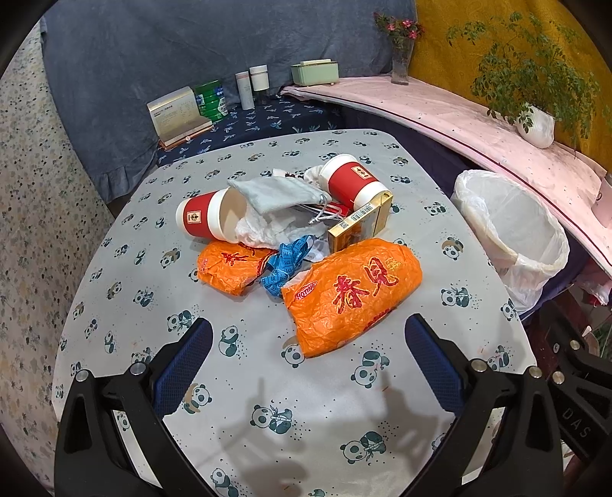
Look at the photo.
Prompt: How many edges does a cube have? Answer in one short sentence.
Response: A cube has twelve edges.

Prompt: How far into the scene is the large orange bag seen at <353, 292>, counting from the camera?
Response: 21.1 centimetres

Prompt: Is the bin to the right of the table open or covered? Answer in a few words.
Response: Open at the top

Prompt: How far off is the spot seen at <285, 263> from whoever took this picture?
Response: 24.0 centimetres

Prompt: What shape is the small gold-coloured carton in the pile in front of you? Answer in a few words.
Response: A rectangular box

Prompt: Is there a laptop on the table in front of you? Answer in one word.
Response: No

